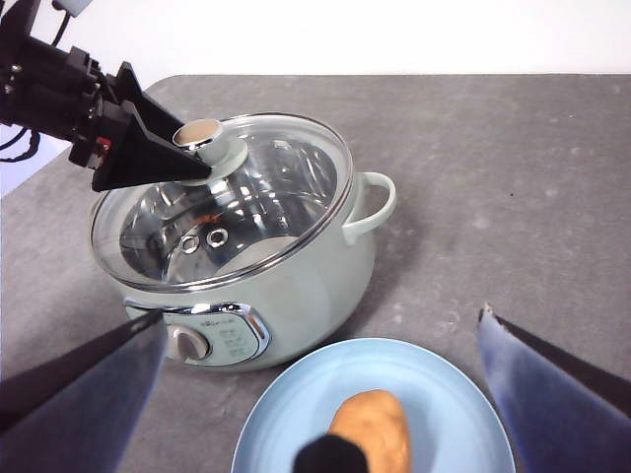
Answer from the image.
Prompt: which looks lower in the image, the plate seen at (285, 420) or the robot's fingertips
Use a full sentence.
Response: The plate seen at (285, 420) is lower in the image.

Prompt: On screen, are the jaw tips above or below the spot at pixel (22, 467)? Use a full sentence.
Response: The jaw tips appear above the spot at pixel (22, 467) in the picture.

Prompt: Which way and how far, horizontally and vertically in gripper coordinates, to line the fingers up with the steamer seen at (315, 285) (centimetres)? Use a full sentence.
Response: The sideways and vertical offset from the gripper's axis to the steamer seen at (315, 285) is 0.5 cm left and 9.4 cm down.

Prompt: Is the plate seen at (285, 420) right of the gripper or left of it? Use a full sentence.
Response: Relative to the gripper, the plate seen at (285, 420) is on the left.

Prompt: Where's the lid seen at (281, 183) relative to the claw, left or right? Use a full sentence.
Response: The side of the gripper that the lid seen at (281, 183) is on is the left.

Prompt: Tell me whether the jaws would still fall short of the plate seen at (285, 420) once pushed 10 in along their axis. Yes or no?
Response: No

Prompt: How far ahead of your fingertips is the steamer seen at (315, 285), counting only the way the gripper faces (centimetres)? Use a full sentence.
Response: The approach-axis offset between the TCP and the steamer seen at (315, 285) is 20.3 cm.

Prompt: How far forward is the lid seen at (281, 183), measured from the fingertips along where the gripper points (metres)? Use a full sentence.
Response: The remaining forward travel before the fingers are even with the lid seen at (281, 183) is 0.361 m.

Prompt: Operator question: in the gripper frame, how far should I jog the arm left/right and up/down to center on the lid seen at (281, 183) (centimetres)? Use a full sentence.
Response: The sideways and vertical offset from the gripper's axis to the lid seen at (281, 183) is 4.5 cm left and 5.2 cm down.

